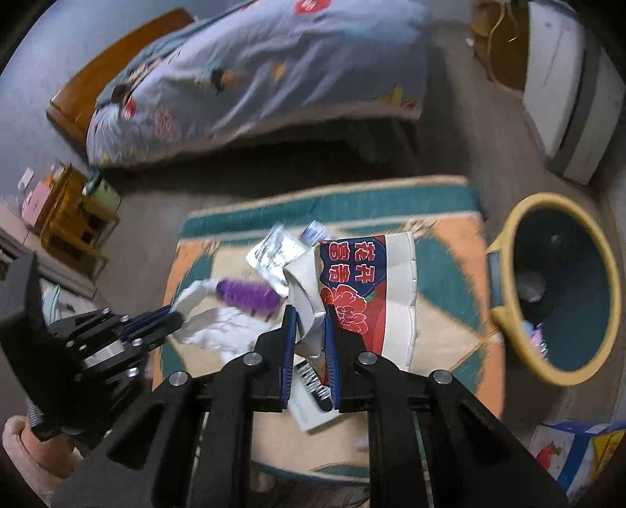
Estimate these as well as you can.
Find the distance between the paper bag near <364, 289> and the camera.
The camera is 12.4 centimeters from the paper bag near <364, 289>.

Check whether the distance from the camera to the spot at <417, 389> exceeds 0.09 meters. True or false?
false

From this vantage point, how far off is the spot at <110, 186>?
About 113.4 centimeters from the camera.

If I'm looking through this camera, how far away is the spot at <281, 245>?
It's 33.7 centimeters away.

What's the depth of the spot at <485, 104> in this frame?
Roughly 64.7 centimeters from the viewpoint.

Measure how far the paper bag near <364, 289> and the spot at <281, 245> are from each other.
My estimate is 22.6 centimeters.

